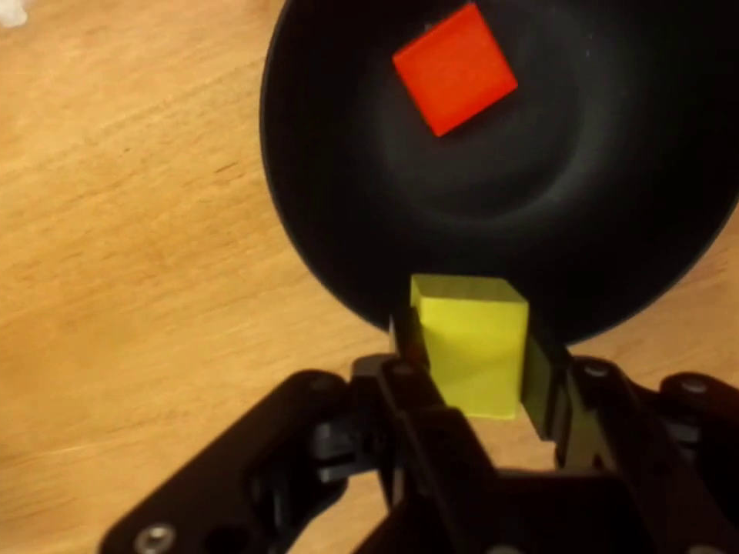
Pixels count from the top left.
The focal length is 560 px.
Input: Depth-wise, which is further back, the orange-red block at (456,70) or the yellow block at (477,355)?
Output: the orange-red block
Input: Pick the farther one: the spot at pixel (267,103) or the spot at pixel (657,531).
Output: the spot at pixel (267,103)
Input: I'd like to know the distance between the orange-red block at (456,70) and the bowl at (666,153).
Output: 3.5 inches
